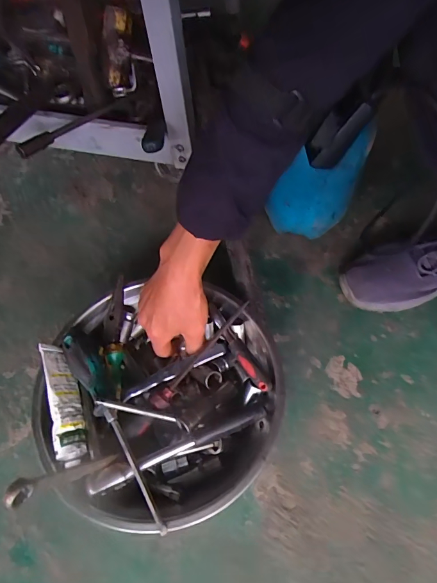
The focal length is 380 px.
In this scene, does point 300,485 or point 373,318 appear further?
point 373,318

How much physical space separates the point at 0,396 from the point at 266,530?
1.200ft

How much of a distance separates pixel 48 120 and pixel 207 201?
380mm

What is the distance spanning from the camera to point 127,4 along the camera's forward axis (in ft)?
2.016

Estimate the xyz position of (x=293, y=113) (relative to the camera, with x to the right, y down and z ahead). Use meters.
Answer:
(0.059, -0.139, 0.294)

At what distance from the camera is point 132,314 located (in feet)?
1.560

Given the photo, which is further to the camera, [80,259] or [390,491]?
[80,259]

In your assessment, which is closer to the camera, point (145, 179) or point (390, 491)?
point (390, 491)

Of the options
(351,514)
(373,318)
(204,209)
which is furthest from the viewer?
(373,318)

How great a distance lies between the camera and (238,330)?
18.00 inches

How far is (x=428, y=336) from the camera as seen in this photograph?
1.672 feet

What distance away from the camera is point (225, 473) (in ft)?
1.301

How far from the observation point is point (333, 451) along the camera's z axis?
1.457 feet

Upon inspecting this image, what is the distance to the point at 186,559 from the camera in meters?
0.400

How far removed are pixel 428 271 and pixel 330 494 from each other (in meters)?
0.306

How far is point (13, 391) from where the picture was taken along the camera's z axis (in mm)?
494

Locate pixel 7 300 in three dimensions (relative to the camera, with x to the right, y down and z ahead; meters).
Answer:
(-0.311, 0.014, 0.554)

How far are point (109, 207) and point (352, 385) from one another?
46.5cm

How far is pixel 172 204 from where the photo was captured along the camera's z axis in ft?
2.093

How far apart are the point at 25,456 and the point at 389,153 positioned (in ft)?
2.372

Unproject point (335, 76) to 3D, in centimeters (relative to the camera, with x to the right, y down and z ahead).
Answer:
(8.6, -15.9, 27.7)

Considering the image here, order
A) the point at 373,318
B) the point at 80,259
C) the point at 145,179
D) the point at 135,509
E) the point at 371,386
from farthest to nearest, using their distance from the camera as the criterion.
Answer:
the point at 145,179 > the point at 80,259 > the point at 373,318 > the point at 371,386 > the point at 135,509

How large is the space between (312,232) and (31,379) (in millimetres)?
449
